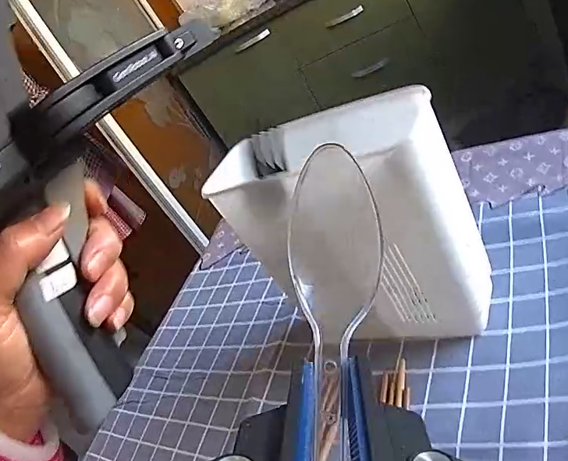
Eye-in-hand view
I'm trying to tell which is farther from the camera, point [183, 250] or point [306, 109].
point [306, 109]
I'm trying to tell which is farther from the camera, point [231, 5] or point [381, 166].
point [231, 5]
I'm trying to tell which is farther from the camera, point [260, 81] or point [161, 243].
point [260, 81]
